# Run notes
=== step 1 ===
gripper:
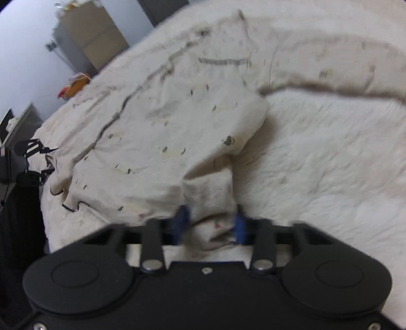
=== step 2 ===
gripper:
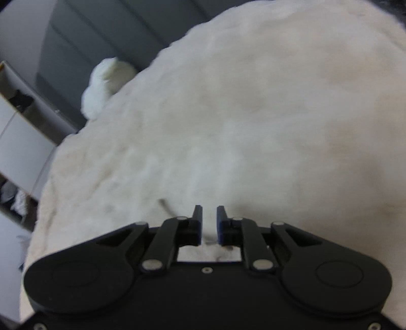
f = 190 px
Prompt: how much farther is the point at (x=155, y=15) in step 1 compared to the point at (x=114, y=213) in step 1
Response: Roughly 154.3 centimeters.

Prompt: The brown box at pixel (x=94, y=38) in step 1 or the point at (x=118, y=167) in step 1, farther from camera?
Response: The brown box at pixel (x=94, y=38) in step 1.

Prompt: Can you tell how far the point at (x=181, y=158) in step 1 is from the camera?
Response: Roughly 16.3 centimeters.

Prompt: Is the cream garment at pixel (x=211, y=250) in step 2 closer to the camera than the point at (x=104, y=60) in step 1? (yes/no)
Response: Yes.

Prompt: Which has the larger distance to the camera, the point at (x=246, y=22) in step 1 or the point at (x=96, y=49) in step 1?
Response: The point at (x=96, y=49) in step 1.

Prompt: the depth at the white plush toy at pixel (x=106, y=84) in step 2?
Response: Roughly 54.8 centimeters.

